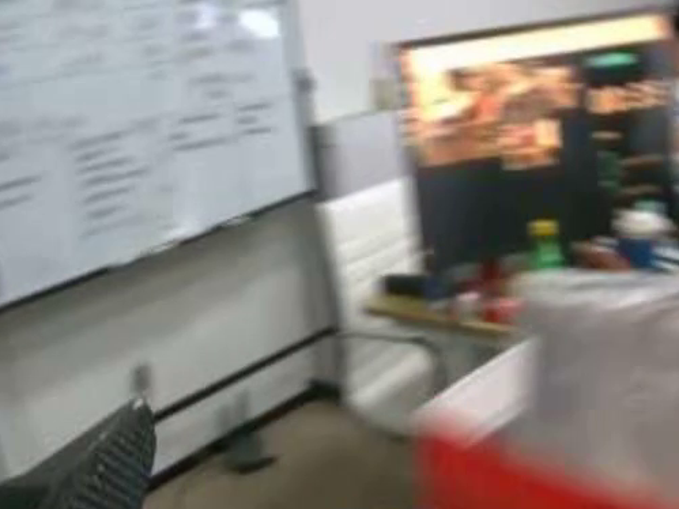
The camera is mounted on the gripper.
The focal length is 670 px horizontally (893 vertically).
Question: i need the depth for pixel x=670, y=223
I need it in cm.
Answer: Approximately 146cm

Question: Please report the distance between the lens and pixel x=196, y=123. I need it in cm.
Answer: Approximately 266cm

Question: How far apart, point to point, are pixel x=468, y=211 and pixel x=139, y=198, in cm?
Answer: Approximately 150cm

